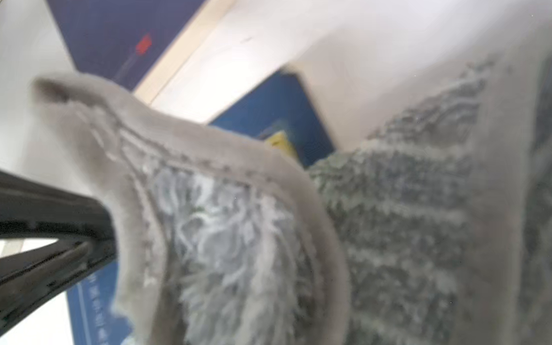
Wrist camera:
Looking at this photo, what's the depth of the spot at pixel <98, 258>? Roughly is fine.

11 centimetres.

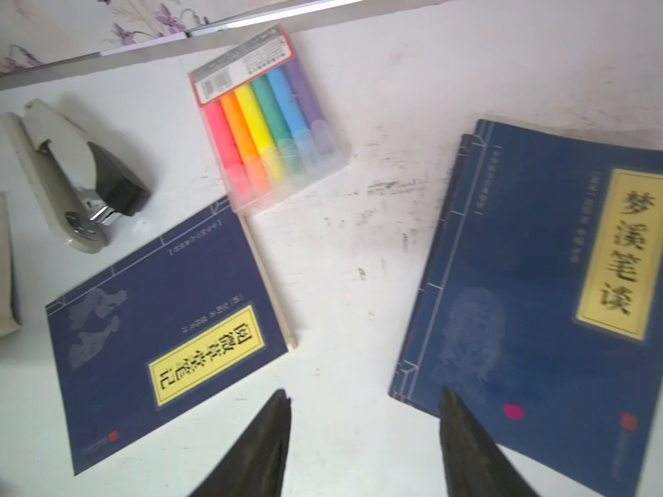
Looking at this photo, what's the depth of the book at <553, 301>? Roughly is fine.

16 centimetres.

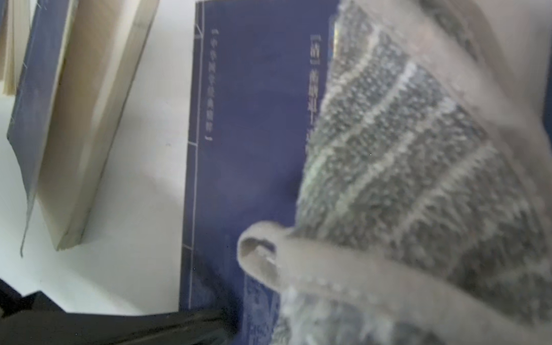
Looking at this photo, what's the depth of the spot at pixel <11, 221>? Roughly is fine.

38 centimetres.

